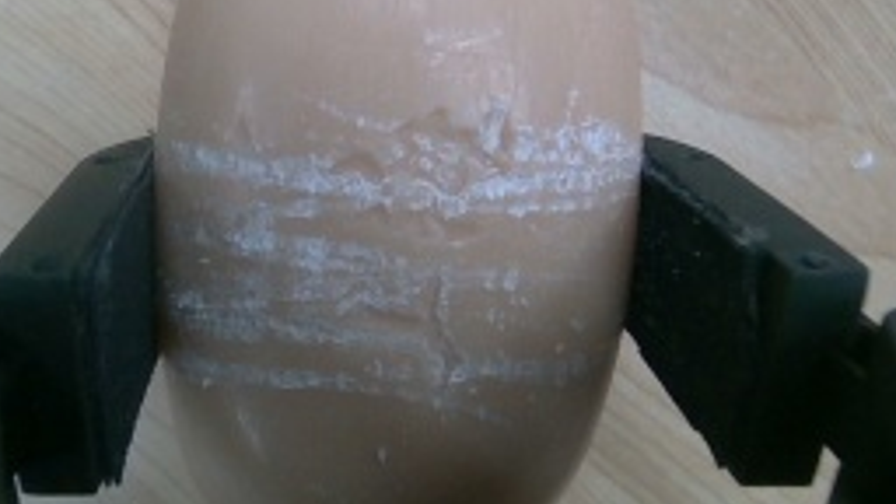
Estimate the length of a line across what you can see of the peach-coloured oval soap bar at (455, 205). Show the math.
True size ≈ 4.9 cm
Endpoints: (160, 191), (635, 214)
Size in pixels = √((635 − 160)² + (214 − 191)²) = 476 px
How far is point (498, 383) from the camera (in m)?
0.077
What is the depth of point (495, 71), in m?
0.071
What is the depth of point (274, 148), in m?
0.070
